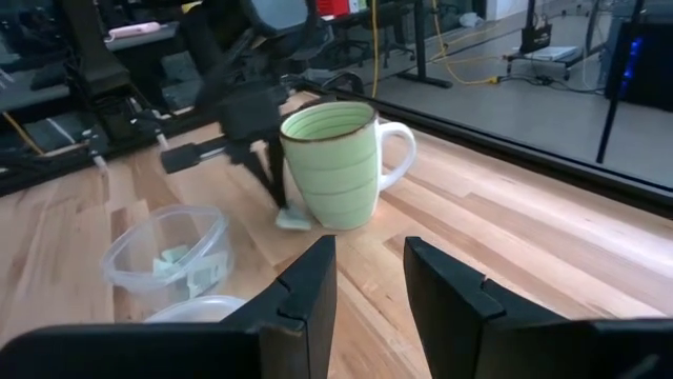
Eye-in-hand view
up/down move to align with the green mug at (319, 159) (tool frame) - Down by 21 millimetres.
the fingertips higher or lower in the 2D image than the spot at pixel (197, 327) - Higher.
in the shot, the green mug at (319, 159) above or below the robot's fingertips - Above.
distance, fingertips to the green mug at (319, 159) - 186 millimetres.
